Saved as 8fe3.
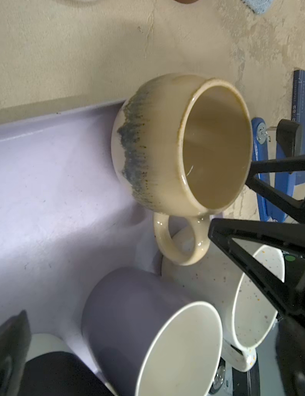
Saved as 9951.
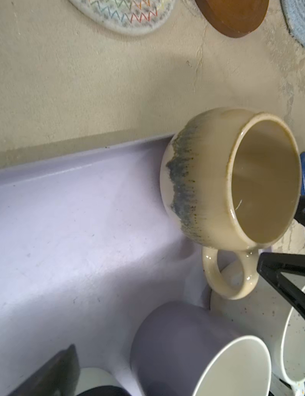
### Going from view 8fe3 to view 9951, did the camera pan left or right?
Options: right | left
left

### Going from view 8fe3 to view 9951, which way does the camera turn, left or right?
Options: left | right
left

